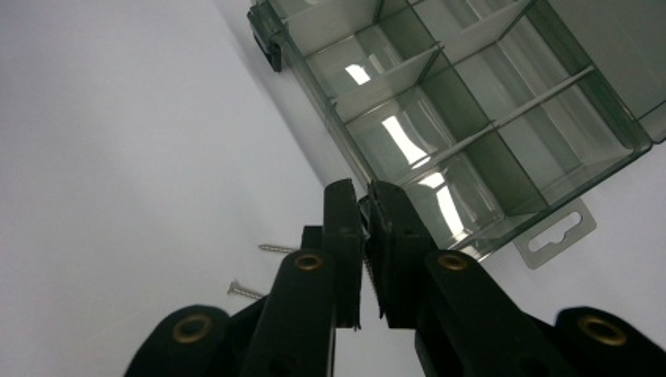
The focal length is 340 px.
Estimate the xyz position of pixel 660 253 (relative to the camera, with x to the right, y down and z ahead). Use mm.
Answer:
(193, 39, 200)

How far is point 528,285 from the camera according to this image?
193 mm

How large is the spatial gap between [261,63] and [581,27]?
20.6cm

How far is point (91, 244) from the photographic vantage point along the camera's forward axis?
0.18m

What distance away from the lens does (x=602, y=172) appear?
170 millimetres

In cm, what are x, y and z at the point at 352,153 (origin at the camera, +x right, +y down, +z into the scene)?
(1.0, -1.6, 16.1)

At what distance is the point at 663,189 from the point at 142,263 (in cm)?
30.9

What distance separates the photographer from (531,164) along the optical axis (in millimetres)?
204

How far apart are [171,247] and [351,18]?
16.4 cm

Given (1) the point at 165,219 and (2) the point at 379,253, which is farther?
(1) the point at 165,219

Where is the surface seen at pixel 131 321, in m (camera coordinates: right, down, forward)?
(-0.106, 0.070, 0.179)

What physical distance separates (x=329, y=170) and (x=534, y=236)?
10.9 cm

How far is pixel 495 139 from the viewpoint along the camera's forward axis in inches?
6.57

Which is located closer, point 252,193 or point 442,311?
point 442,311

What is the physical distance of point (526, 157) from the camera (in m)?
0.20

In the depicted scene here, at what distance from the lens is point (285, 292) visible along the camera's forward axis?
60mm

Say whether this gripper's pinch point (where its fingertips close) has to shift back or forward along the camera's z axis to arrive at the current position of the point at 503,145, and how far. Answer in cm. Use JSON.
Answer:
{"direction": "forward", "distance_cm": 5.2}

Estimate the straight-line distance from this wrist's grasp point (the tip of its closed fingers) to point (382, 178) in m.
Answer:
0.09

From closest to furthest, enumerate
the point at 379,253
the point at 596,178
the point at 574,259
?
the point at 379,253, the point at 596,178, the point at 574,259

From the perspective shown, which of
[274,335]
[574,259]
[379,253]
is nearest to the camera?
[274,335]

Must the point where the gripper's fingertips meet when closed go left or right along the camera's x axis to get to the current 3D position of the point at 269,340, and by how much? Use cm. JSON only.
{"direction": "left", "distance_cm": 1.8}

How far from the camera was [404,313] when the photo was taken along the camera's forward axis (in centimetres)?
7.6

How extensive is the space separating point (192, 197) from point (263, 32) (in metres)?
0.10

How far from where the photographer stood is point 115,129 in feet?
0.65

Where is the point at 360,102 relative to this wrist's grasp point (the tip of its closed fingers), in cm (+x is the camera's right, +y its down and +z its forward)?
(0.6, -5.2, 7.1)

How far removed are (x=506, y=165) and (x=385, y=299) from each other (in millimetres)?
126
